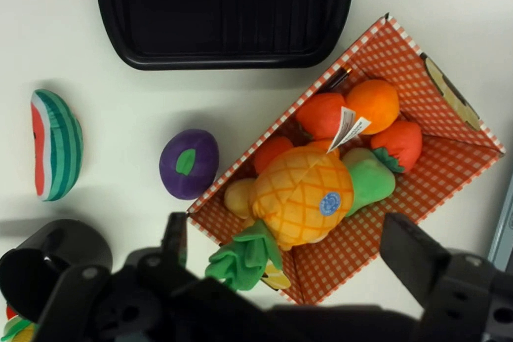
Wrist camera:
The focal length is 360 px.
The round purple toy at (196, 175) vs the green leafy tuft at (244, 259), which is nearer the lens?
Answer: green leafy tuft
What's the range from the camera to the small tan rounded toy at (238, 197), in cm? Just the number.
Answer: 40.2
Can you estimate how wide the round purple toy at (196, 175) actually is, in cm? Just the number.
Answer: 6.6
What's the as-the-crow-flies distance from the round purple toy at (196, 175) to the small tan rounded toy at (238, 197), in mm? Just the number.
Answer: 53
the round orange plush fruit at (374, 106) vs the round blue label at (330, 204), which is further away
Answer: round orange plush fruit
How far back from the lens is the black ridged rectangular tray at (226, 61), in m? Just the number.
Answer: 0.388
